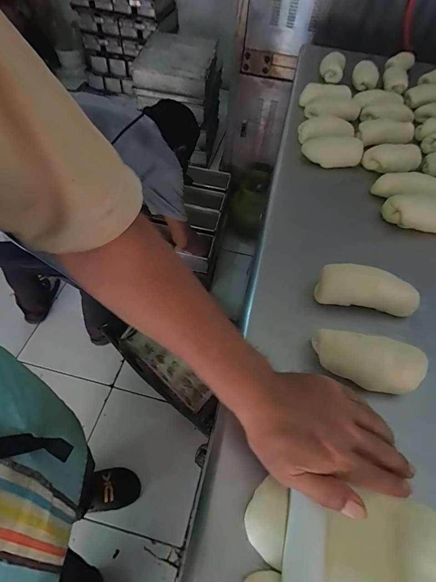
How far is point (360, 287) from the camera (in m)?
0.421
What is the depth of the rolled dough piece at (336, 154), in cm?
64.9
